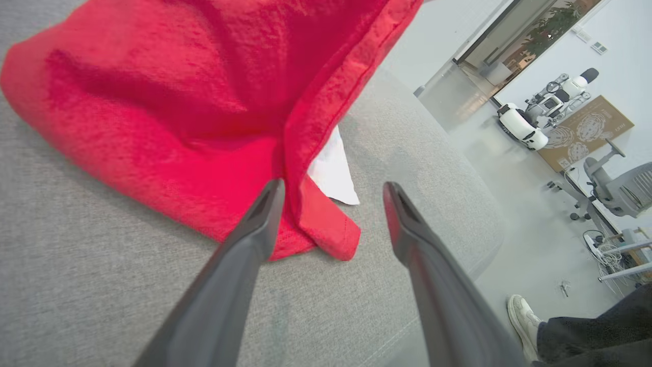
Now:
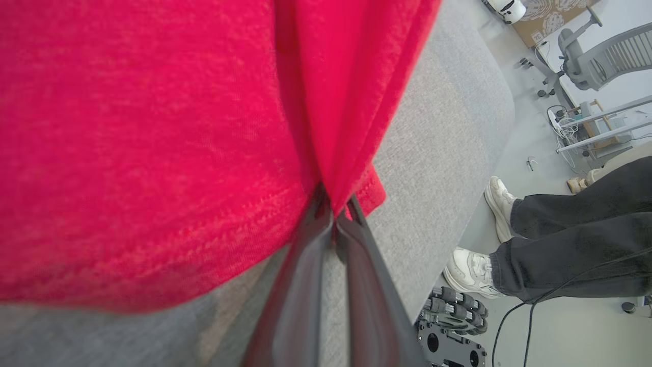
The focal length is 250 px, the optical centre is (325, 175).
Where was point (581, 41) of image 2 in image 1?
[607, 169]
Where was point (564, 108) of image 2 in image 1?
[602, 233]
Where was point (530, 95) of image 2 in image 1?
[563, 218]
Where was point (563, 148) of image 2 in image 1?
[607, 276]
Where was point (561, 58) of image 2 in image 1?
[589, 184]
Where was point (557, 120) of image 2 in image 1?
[596, 245]
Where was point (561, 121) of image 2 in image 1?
[601, 246]
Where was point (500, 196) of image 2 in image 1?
[525, 317]
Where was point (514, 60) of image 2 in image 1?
[542, 183]
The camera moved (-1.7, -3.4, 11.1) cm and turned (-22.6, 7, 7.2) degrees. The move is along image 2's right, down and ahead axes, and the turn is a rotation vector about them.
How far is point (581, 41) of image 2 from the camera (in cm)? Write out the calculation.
Same point in image 1: (607, 169)
Lens distortion: too large to triangulate
Depth ≈ 178.6 cm
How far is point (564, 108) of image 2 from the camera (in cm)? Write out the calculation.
Same point in image 1: (602, 233)
Lens distortion: too large to triangulate
Depth ≈ 190.1 cm
